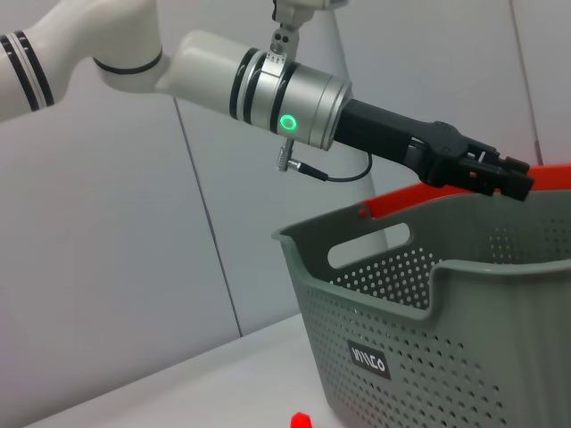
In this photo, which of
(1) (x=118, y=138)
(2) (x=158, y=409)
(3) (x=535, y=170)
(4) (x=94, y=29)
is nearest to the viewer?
(4) (x=94, y=29)

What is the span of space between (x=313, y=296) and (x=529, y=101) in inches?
11.93

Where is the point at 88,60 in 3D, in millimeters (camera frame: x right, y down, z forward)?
(-292, -224, 786)

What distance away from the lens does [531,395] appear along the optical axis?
0.921 ft

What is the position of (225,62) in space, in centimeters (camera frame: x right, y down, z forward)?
(-6.0, -13.8, 49.0)

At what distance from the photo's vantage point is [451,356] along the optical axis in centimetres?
32.4

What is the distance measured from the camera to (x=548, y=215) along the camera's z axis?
21.25 inches

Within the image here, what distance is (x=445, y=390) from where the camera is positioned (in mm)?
340

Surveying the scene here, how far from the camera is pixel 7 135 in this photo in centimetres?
75.4

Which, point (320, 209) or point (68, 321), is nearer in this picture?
point (68, 321)

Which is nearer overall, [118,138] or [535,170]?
[535,170]

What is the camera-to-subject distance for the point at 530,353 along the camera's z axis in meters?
0.272

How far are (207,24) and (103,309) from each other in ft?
1.527

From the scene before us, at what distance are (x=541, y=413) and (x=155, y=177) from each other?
66.5 cm

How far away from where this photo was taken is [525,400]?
28.4cm

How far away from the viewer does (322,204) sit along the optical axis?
0.937 meters

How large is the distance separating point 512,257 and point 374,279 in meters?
0.151

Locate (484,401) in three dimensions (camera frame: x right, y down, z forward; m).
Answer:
(0.110, 0.106, 0.311)

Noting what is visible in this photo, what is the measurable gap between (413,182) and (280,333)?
310 millimetres

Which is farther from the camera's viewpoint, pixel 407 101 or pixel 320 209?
pixel 320 209

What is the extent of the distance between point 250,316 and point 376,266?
0.345 meters

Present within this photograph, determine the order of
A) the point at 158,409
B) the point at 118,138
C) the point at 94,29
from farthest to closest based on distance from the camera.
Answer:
1. the point at 118,138
2. the point at 158,409
3. the point at 94,29

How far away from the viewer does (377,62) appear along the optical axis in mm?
812
